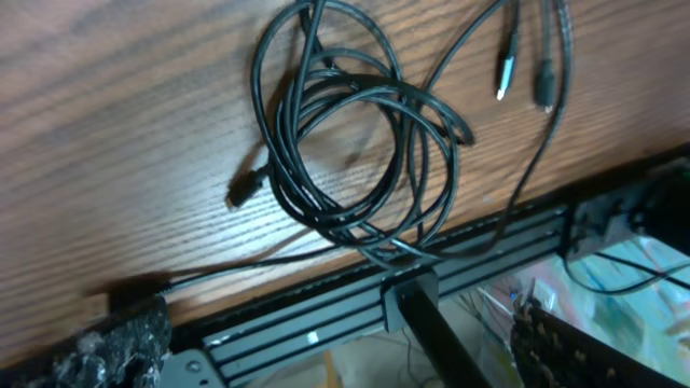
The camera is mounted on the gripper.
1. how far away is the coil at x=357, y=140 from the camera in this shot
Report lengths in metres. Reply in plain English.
Seen from the camera, the coil at x=357, y=140 lies at a depth of 0.221 metres.
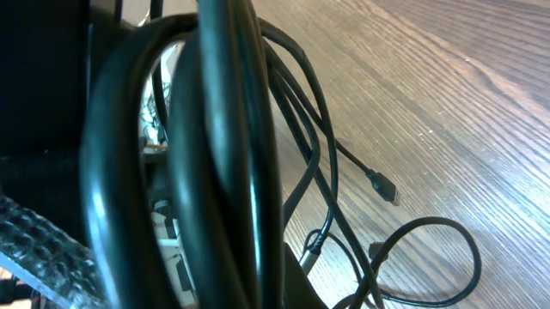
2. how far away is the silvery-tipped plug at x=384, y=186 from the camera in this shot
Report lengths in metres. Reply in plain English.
Seen from the camera, the silvery-tipped plug at x=384, y=186 lies at a depth of 0.336 metres.
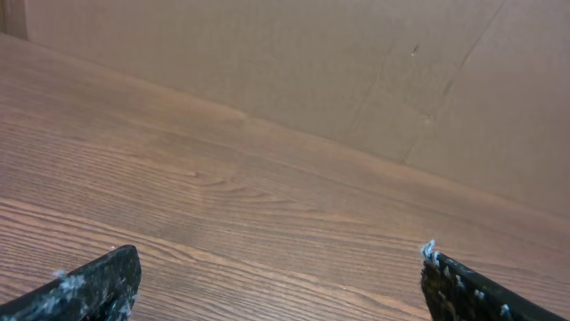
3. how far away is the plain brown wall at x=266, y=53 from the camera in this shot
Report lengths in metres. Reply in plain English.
Seen from the camera, the plain brown wall at x=266, y=53 lies at a depth of 0.562 metres.
